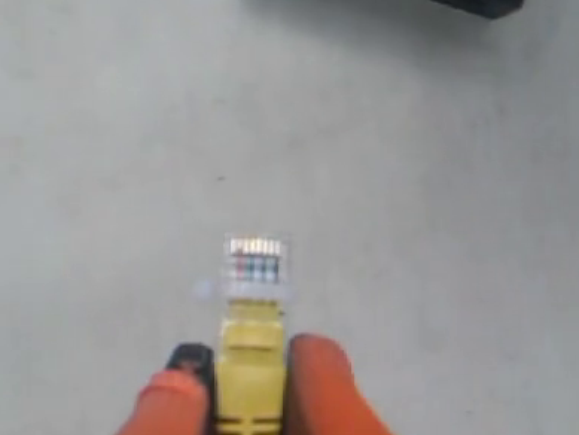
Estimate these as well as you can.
Query: Are the camera and the spot at pixel (194, 145) separated by more than 330 mm?
(A) Yes (B) No
Result: (B) No
Query: distance from camera to the spot at pixel (12, 133)?
(A) 115 mm (B) 218 mm
Result: (B) 218 mm
Query: Quick one: depth of the spot at pixel (352, 127)?
(A) 221 mm (B) 1648 mm (C) 432 mm (D) 844 mm
Result: (A) 221 mm
Query: Quick one: depth of the spot at pixel (45, 219)?
(A) 108 mm (B) 52 mm (C) 25 mm (D) 222 mm
Result: (D) 222 mm
Query: Could you work out the distance between the spot at pixel (12, 133) and the spot at pixel (45, 219)? Give it in mm.
Result: 28 mm
